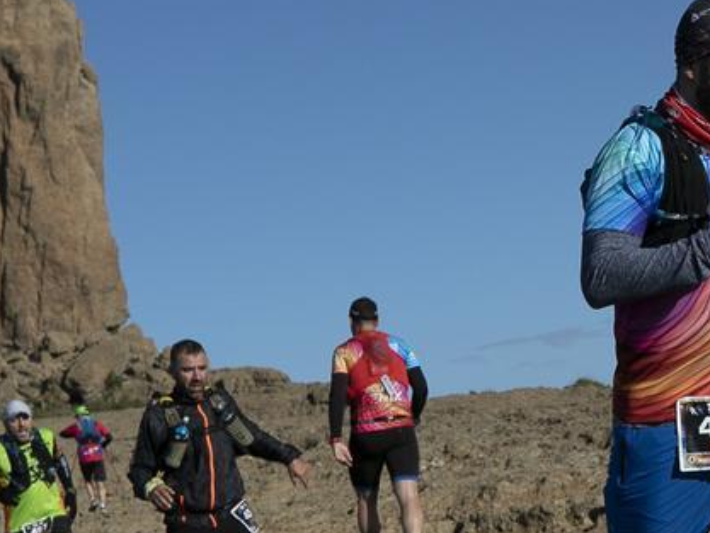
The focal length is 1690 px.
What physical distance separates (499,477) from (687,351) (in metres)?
9.64

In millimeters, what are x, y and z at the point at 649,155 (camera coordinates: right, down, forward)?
(723, -271, 4177)

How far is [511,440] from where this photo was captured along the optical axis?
2022 cm

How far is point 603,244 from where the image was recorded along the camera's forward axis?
13.5ft

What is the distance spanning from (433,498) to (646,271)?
9317 mm

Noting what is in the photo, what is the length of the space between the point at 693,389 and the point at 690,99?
742 mm

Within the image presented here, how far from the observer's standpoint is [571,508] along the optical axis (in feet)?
38.9

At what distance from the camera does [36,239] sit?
160ft

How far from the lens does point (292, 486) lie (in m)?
18.8

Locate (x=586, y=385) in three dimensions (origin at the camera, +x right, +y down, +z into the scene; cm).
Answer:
(397, 205, 2902)

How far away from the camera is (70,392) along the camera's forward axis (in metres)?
42.5

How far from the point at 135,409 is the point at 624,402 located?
1412 inches

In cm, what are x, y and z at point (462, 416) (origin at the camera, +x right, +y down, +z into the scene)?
(164, 230, 2593)

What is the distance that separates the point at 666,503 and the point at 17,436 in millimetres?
7339

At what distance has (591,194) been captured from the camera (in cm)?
419

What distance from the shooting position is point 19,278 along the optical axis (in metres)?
48.8

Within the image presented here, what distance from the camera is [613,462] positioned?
425cm
